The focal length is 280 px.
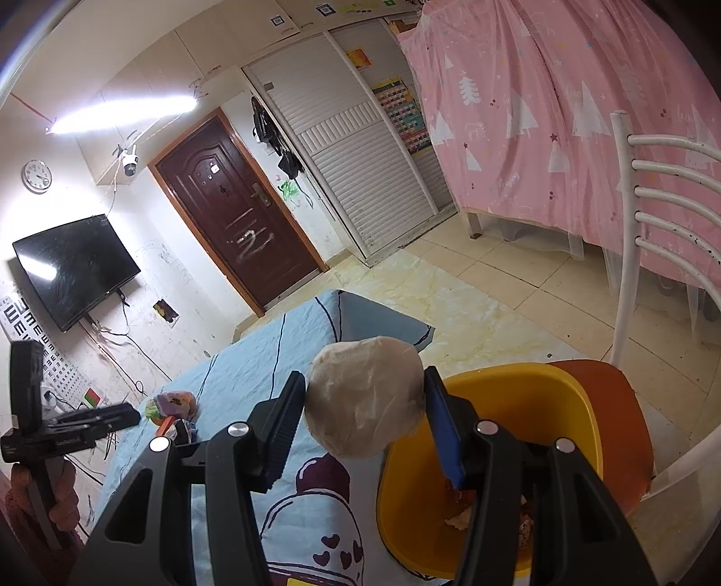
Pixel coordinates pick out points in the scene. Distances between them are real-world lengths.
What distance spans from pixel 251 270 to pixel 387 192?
151.9 centimetres

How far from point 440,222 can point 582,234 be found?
4.910ft

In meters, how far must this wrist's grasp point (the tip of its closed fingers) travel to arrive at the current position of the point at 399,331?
0.335

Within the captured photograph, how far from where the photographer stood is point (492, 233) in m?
1.713

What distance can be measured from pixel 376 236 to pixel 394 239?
16.4 centimetres

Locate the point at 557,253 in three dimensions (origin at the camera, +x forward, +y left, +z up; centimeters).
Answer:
(121.9, -106.7, 29.6)

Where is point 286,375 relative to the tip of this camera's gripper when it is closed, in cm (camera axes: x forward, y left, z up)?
(14.6, 8.1, -3.4)

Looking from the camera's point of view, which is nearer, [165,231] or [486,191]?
[486,191]

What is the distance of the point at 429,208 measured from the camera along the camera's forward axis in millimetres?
2229

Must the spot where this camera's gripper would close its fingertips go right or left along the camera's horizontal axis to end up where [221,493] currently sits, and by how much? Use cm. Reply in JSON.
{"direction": "left", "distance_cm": 3.5}

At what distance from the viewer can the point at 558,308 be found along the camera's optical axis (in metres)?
0.991

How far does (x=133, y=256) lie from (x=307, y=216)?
5.397 ft

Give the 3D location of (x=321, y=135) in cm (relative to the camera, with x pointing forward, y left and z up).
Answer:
(174.9, 30.1, 127.5)

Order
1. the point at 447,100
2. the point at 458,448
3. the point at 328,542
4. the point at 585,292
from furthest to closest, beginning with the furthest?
1. the point at 447,100
2. the point at 585,292
3. the point at 328,542
4. the point at 458,448

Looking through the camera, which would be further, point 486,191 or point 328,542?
point 486,191

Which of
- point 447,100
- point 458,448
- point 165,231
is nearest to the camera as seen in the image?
point 458,448

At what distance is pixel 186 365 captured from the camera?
1.592 meters

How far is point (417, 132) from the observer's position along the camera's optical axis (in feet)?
6.421

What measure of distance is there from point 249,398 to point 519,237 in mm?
1706

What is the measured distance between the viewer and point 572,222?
888 mm

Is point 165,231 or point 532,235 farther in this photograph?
point 165,231

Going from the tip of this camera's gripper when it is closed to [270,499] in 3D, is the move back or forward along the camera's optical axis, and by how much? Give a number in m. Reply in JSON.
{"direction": "forward", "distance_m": 0.025}

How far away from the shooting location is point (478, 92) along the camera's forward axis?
3.147 feet

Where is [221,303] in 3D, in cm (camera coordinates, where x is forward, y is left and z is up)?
(259.7, 145.7, 4.6)

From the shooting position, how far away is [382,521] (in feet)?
0.657

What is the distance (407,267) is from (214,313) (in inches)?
74.19

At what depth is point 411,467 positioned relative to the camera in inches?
11.04
